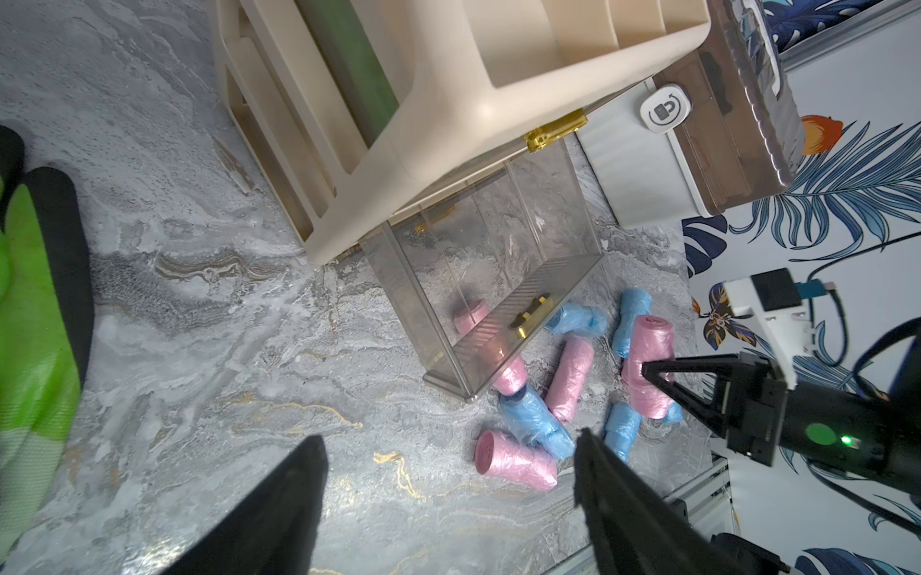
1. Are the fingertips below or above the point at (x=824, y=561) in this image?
above
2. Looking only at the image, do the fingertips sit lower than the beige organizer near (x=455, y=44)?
yes
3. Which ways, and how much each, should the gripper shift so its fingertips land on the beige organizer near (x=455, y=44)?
0.1 cm right, 9.9 cm up and 3.3 cm forward
